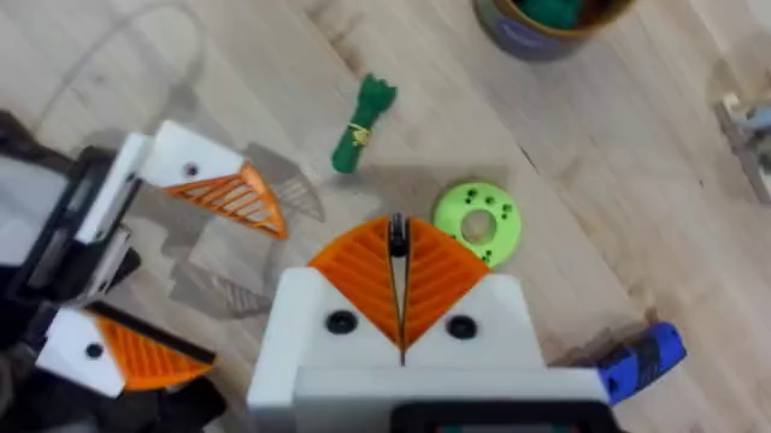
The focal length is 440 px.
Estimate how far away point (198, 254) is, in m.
0.452
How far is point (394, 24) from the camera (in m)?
0.442
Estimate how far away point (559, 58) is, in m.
0.454
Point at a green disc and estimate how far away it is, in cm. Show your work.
Pixel: (477, 196)
Opposite edges: (447, 191), (517, 244)
Apparent span = √((517 − 447)² + (244 − 191)²) = 88 px
Physical span ≈ 9.0 cm
Depth = focal length × physical span / apparent span = 440 × 9.0 / 88 = 45.0 cm
